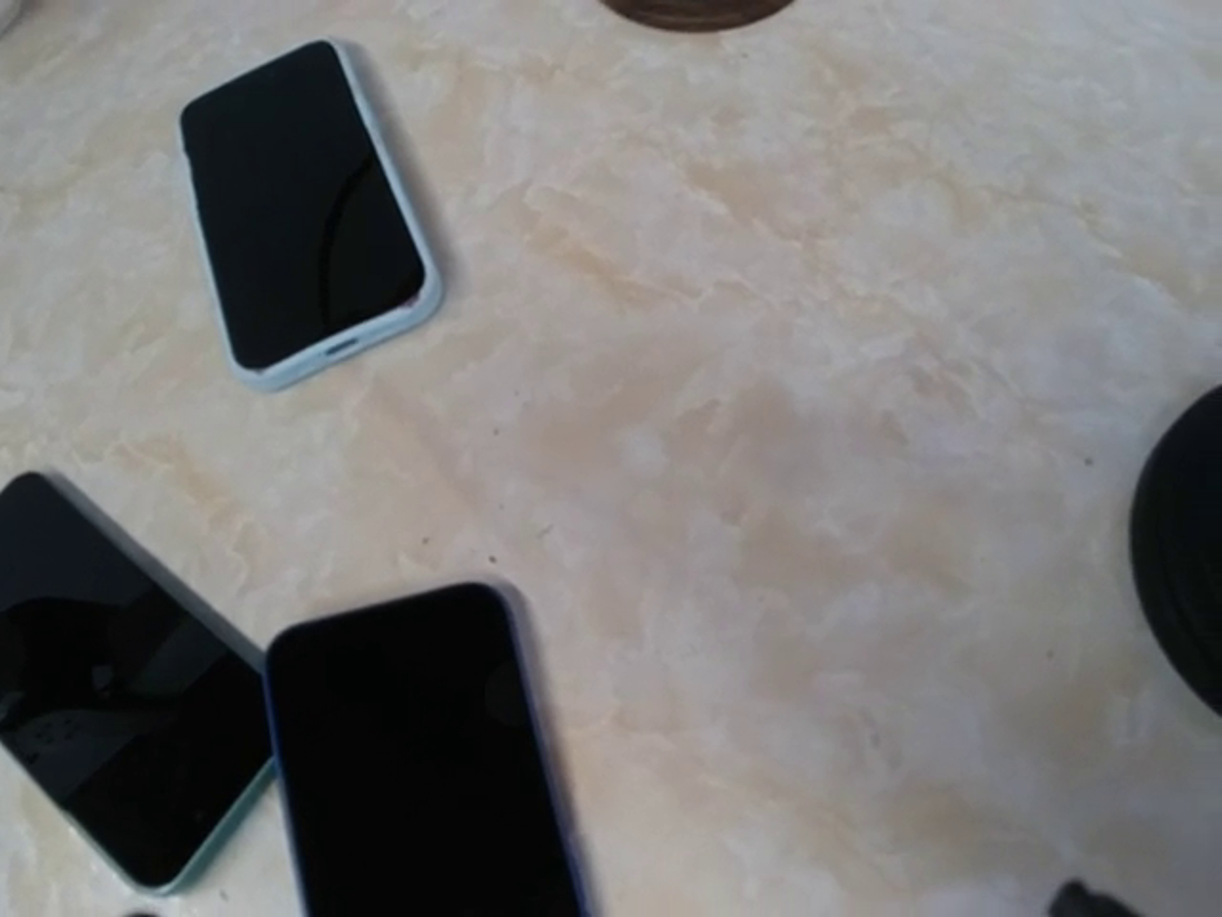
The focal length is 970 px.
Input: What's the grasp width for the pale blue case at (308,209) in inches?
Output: 2.9 inches
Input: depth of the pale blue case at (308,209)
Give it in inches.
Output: 13.0 inches
